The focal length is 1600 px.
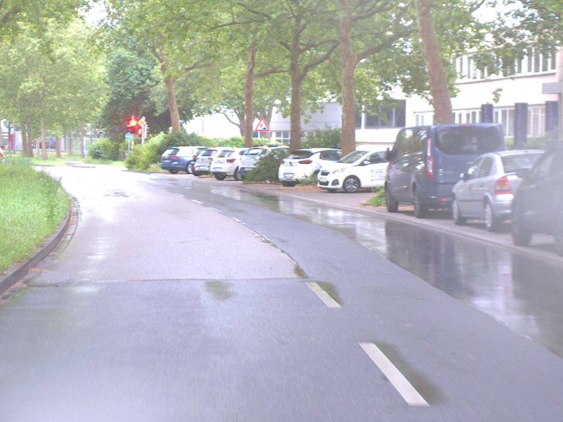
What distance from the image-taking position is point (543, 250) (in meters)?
23.6

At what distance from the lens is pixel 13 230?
76.4 ft

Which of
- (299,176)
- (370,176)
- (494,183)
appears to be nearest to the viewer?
(494,183)

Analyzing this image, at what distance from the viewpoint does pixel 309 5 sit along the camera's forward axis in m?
59.3

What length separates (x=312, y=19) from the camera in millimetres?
64818

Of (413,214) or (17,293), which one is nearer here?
(17,293)

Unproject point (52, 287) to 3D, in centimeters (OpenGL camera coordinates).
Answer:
(-267, -89, -1869)

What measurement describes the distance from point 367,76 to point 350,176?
58.1ft

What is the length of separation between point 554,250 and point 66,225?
8.68 meters

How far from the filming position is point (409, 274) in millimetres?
19606

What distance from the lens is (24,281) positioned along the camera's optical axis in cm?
1821

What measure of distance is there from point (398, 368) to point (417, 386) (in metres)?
0.73

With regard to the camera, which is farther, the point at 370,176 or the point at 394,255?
the point at 370,176

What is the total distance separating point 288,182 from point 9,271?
1710 inches

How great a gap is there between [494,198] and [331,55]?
40012 mm

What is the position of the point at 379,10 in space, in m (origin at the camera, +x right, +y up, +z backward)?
(3.85, 7.80, -62.48)

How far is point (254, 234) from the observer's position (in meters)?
28.3

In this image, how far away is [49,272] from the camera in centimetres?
2061

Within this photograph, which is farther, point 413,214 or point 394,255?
point 413,214

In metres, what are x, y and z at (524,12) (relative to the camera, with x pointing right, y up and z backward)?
(7.97, 6.48, -52.37)

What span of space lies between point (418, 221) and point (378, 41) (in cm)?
3531

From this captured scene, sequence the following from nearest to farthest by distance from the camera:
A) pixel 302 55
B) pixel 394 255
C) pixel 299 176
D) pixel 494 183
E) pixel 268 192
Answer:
pixel 394 255 < pixel 494 183 < pixel 299 176 < pixel 268 192 < pixel 302 55

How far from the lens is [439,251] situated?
33.6 meters
